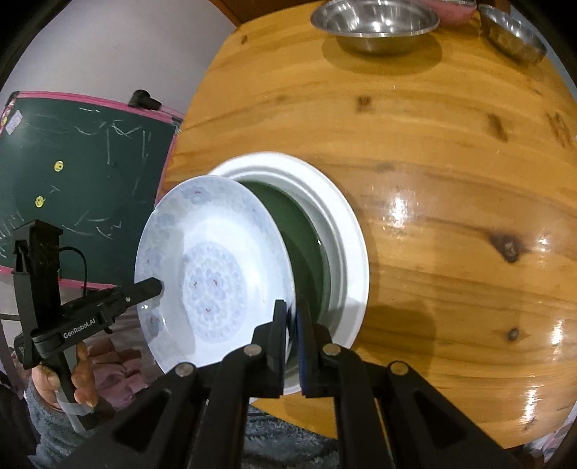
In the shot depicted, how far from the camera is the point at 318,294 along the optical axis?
0.155 metres

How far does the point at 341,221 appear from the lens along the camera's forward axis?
15.2cm

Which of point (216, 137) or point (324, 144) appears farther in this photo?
point (216, 137)

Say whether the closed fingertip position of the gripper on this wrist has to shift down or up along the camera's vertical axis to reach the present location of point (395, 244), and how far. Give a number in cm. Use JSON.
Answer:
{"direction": "up", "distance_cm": 3.9}

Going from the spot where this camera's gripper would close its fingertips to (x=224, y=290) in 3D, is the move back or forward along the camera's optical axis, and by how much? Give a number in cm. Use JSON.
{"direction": "forward", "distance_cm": 3.2}

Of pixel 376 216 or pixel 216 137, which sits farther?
pixel 216 137

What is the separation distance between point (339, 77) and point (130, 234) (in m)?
0.583

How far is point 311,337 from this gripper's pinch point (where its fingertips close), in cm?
4.6

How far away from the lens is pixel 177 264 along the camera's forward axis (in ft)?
0.594

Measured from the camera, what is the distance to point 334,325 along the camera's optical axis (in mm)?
148

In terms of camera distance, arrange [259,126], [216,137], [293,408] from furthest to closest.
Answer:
[216,137], [259,126], [293,408]

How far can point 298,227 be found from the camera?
0.541ft

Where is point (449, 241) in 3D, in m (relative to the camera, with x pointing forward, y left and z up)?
(0.133, -0.119, 0.005)

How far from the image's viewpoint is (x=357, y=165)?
0.556ft

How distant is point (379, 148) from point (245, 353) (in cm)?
17.7

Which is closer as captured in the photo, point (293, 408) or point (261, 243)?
point (261, 243)

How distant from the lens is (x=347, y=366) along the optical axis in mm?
65

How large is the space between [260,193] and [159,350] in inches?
6.79

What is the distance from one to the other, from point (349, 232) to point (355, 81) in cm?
16.8

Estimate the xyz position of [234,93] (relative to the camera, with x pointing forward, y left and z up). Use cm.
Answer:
(25.0, 7.9, 22.0)

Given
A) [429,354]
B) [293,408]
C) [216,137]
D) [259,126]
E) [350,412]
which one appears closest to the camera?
[350,412]

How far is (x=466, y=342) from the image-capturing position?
117 millimetres

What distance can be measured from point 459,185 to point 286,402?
244 millimetres

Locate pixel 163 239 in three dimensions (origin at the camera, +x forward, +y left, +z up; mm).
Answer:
(178, 114, 8)

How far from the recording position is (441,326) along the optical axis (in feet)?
0.422

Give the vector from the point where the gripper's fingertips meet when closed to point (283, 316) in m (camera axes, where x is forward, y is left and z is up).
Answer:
(-0.030, 0.004, 0.005)

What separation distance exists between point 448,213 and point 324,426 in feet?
0.700
